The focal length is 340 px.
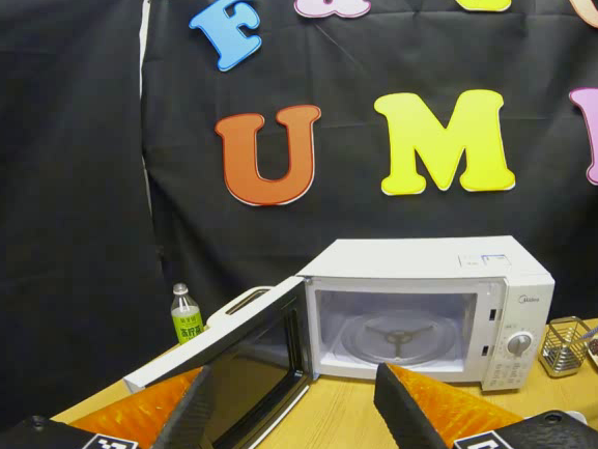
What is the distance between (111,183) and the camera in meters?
0.849

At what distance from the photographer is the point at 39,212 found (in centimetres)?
68.8

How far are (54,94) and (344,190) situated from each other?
0.879 meters

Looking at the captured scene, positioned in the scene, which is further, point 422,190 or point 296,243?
point 296,243

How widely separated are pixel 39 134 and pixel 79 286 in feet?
1.631

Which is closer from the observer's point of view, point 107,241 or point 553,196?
point 553,196

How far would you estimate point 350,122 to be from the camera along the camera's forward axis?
0.797 m

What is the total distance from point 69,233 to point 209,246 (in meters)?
0.411

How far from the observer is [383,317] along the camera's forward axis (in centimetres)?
65.1

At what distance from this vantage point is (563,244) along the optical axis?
638 millimetres

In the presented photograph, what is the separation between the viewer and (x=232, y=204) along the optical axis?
89.0 centimetres

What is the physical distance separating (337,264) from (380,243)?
152 mm

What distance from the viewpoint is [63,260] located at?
2.432 feet

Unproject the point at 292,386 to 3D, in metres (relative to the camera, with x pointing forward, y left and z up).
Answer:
(0.490, 0.011, -0.304)

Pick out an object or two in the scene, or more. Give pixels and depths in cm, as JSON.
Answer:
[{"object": "microwave", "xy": [429, 313], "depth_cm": 61.2}]

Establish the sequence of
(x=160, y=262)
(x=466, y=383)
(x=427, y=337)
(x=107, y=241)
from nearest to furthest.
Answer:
(x=466, y=383) → (x=427, y=337) → (x=107, y=241) → (x=160, y=262)

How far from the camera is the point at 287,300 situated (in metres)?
0.467

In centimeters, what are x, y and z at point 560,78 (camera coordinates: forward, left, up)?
(58.7, -69.0, 44.0)
